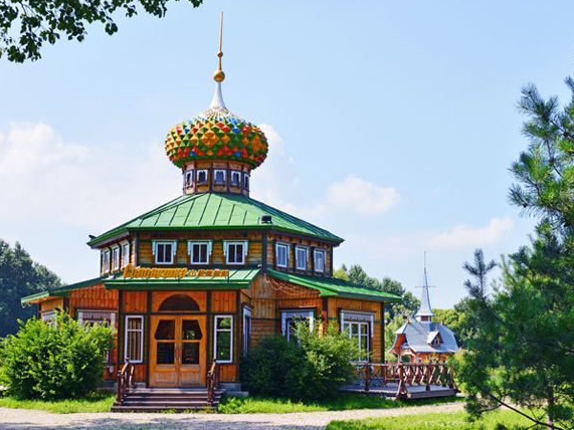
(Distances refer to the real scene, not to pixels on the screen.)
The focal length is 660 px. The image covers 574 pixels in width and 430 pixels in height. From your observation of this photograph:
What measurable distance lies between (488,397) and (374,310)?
20.4 m

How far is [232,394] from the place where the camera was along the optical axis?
21005 mm

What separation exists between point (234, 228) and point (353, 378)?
741cm

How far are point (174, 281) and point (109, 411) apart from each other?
4.33 m

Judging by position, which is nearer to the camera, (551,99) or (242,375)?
(551,99)

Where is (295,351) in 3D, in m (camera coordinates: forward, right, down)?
(21.17, 0.26, 4.40)

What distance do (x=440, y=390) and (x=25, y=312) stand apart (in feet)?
188

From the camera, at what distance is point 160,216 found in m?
26.3

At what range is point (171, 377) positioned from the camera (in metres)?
21.3

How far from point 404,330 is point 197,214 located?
113ft

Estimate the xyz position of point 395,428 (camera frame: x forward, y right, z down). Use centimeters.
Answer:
(1475, 247, 486)

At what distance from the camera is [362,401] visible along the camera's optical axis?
69.1 feet

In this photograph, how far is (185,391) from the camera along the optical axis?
66.7 feet

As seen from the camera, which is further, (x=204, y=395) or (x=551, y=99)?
(x=204, y=395)

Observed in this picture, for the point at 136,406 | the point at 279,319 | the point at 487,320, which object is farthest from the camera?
the point at 279,319

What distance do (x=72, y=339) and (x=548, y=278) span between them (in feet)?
58.9

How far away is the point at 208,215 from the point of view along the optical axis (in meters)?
26.2

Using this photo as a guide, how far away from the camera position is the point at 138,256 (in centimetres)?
2531

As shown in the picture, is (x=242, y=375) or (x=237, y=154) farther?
(x=237, y=154)

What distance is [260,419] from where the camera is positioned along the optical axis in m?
17.2

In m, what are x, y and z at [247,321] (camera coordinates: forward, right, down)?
(23.39, -1.39, 3.80)

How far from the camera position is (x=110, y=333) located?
872 inches

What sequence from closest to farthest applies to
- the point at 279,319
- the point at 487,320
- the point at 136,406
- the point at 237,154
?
the point at 487,320 < the point at 136,406 < the point at 279,319 < the point at 237,154
